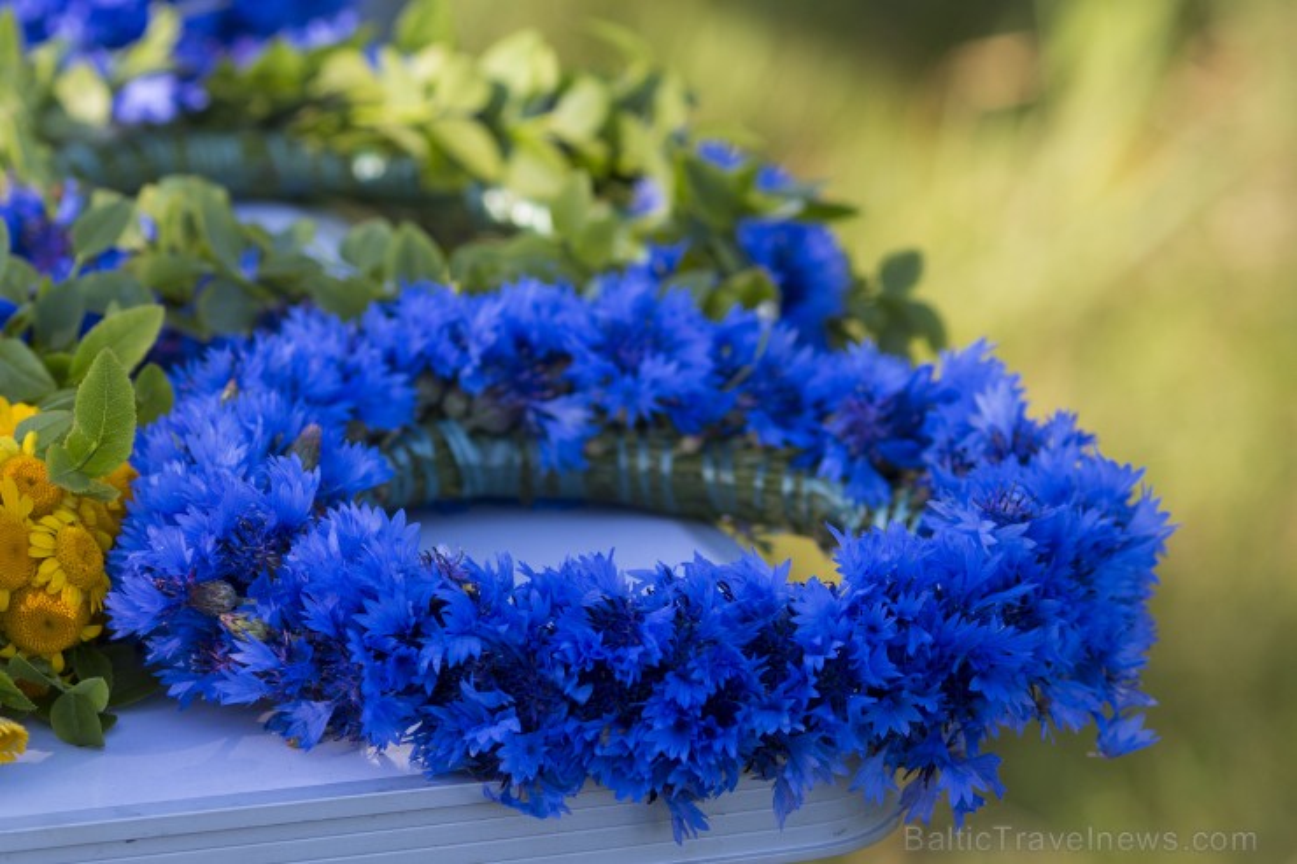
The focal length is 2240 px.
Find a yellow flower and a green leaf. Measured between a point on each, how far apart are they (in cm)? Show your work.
Yellow flower: pixel (70, 558), depth ≈ 60.9 cm
Green leaf: pixel (102, 419), depth ≈ 61.0 cm
Gap in the image plane ≈ 3.9 cm
Depth gap = 61.0 - 60.9 = 0.1 cm
Distance = √(gap in the image plane² + depth gap²) = √(3.9² + 0.1²) = 3.9 cm
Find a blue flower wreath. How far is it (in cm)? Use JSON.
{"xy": [652, 647], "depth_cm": 57.6}
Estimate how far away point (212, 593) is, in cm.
60.3
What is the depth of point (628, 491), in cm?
74.6
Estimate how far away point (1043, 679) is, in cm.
61.9
